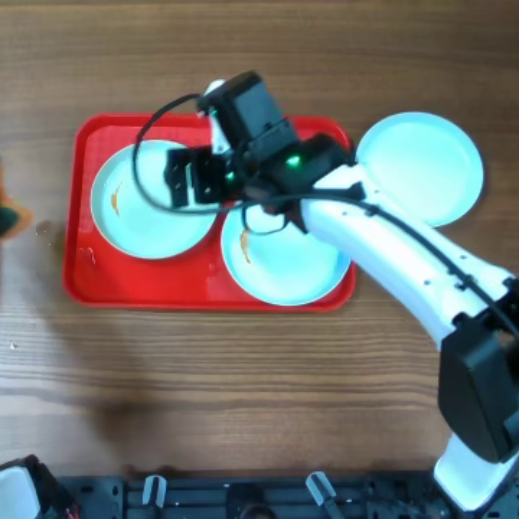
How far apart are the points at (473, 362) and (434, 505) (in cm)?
33.3
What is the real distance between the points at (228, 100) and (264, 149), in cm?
5.8
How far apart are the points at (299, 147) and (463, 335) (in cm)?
23.3
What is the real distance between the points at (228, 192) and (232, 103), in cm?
13.5
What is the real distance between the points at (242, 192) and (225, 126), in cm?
8.6
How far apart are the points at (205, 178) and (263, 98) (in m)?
0.143
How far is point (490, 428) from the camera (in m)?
0.456
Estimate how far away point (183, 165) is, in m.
0.739
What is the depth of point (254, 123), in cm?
61.4
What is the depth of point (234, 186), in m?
0.707
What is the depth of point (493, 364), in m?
0.440
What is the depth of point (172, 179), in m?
0.738
